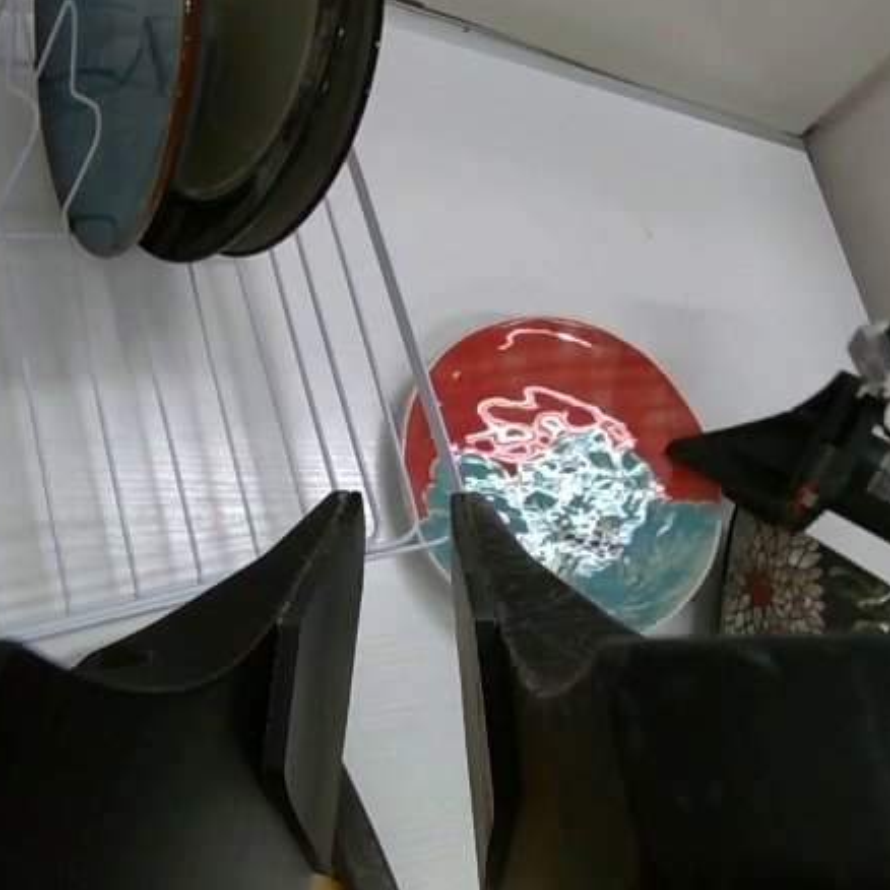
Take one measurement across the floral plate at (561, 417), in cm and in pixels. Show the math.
Physical size ~ 22.2 cm
Edges: (468, 335), (705, 572)
Apparent size = sqrt((705 - 468)**2 + (572 - 335)**2) = 335 px
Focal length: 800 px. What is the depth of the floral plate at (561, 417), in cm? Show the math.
Distance = focal length * physical size / apparent size = 800 * 22.2 / 335 = 53.0 cm
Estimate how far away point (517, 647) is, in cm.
7.5
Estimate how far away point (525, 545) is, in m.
0.488
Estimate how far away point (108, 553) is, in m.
0.383
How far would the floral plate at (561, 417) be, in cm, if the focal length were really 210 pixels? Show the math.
Distance = focal length * physical size / apparent size = 210 * 22.2 / 335 = 13.9 cm
